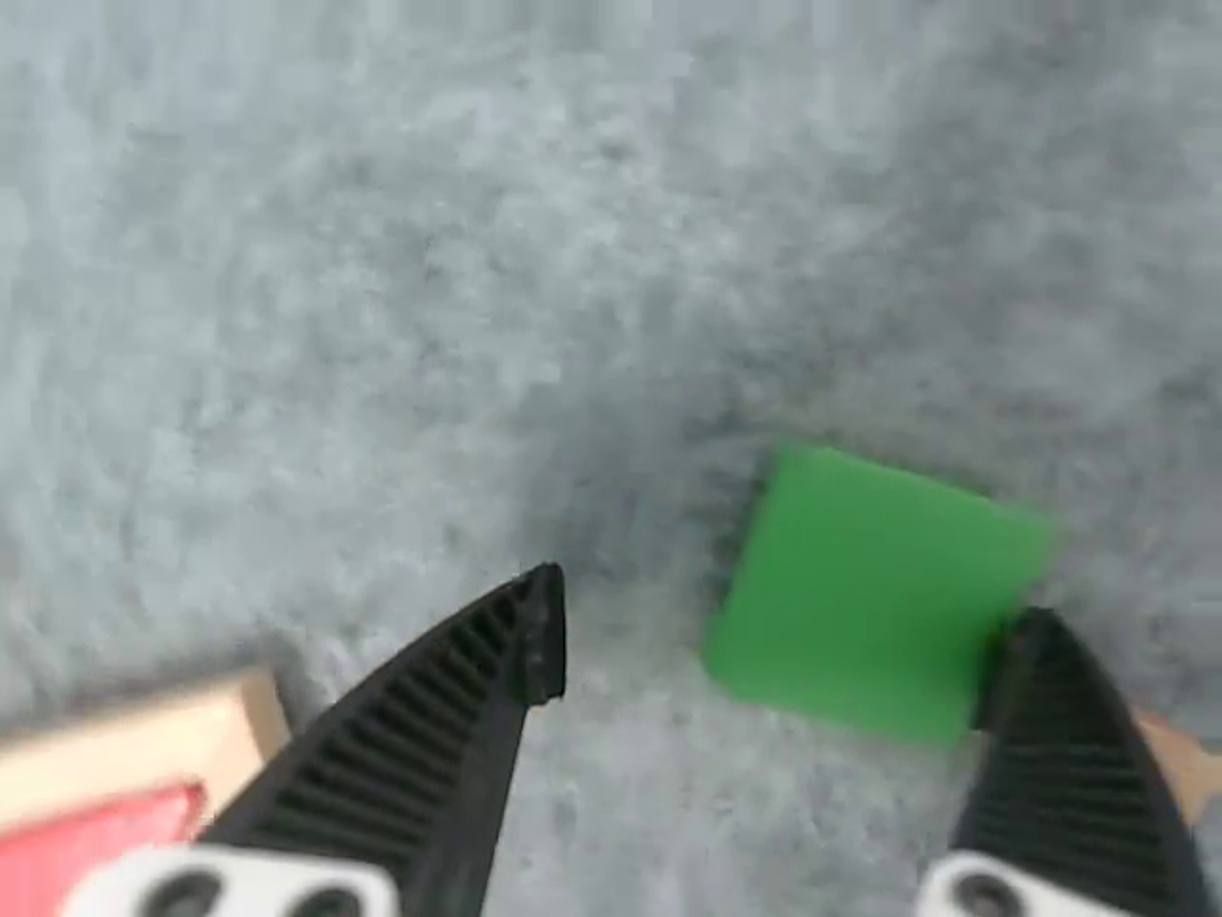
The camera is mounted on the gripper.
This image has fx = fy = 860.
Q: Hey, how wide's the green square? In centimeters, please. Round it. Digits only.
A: 3
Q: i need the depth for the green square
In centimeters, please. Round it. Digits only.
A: 12
